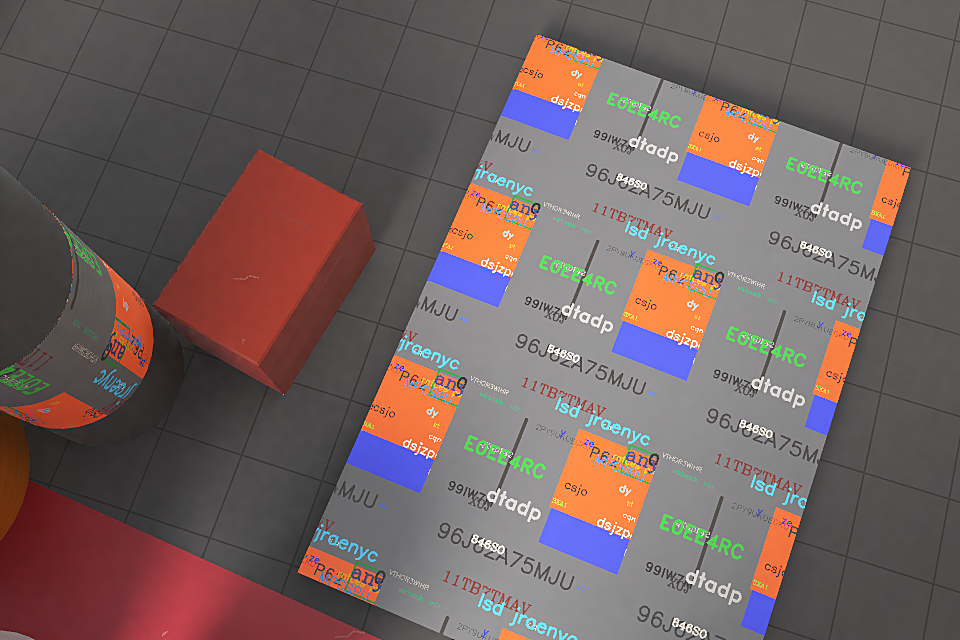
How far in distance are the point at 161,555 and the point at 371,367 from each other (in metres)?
0.11

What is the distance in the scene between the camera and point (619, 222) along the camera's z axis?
0.41 meters

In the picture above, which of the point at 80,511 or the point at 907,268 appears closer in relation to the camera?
the point at 80,511

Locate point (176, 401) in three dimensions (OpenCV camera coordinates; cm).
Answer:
(-12.0, 3.2, 39.8)

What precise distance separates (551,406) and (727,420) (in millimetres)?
67

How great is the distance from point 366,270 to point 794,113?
195 mm

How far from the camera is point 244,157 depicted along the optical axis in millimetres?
427

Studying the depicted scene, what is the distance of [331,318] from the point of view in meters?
0.41

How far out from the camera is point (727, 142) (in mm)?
418

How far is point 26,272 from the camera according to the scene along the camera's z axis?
26.5cm

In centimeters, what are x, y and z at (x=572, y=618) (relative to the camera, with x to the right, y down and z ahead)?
(3.4, 10.8, 36.5)

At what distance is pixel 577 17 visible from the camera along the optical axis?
447 mm

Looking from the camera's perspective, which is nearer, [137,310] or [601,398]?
[137,310]

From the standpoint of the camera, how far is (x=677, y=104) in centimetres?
42.3

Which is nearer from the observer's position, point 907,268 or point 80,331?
point 80,331

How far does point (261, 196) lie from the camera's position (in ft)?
1.21

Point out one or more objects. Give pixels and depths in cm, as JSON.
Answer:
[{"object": "block", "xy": [269, 271], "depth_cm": 36.0}]

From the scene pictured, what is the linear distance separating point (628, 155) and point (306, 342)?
0.499 feet
